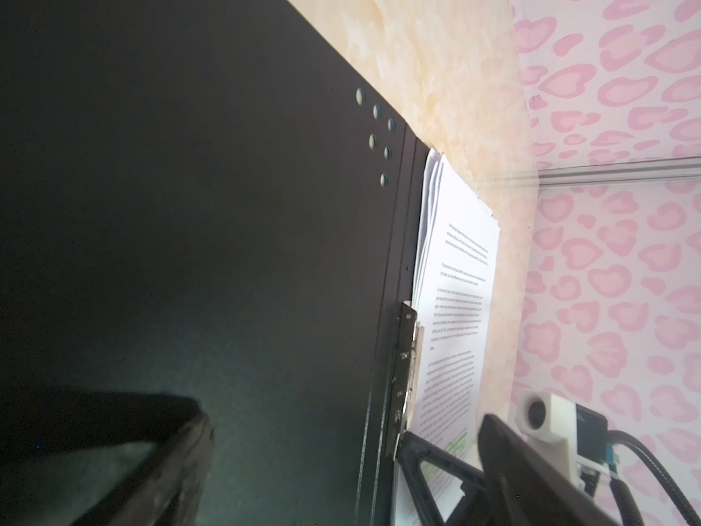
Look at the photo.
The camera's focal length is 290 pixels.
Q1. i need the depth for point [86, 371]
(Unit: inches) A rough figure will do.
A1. 3 in from the camera.

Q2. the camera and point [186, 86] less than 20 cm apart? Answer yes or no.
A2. Yes.

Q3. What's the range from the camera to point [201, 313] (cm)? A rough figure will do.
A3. That's 9 cm.

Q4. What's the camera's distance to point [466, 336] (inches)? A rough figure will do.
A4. I'd estimate 13 in.

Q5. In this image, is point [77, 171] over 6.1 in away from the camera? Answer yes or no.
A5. No.

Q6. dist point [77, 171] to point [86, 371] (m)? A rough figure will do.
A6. About 0.04 m.

